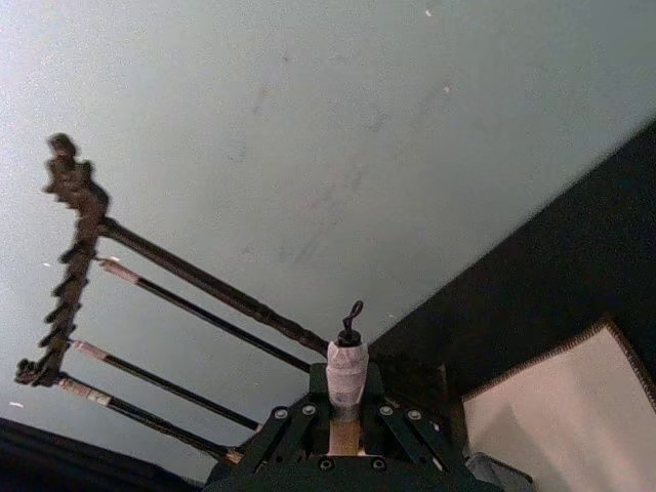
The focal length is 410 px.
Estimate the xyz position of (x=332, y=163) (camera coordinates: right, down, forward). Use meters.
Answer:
(0.007, -0.084, 0.408)

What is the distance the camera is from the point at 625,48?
0.312 meters

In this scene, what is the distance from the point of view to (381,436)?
0.131 m

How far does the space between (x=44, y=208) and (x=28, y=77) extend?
0.171 m

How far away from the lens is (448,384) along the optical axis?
0.365 m

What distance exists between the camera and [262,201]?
0.450 metres

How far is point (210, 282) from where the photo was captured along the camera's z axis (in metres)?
0.285

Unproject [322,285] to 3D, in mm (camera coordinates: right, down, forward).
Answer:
(-4, 50, 522)

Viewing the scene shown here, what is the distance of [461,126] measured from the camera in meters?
0.367

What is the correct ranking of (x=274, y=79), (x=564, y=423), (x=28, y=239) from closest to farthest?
(x=564, y=423) < (x=274, y=79) < (x=28, y=239)

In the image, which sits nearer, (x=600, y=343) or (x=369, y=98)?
(x=600, y=343)

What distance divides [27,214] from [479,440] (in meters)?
0.576

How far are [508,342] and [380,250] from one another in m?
0.173

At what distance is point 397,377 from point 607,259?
0.187 meters

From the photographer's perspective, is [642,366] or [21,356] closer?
[642,366]

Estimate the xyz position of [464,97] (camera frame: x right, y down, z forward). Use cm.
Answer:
(12.2, -13.0, 35.1)

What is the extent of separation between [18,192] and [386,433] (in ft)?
1.802

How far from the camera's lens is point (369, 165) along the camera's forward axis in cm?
40.4

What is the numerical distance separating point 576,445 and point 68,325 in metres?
0.400

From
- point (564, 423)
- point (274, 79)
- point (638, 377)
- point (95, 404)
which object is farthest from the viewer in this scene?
point (95, 404)

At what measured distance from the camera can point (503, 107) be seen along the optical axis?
0.351m

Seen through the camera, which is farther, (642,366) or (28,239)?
(28,239)

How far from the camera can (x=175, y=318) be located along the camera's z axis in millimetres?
610
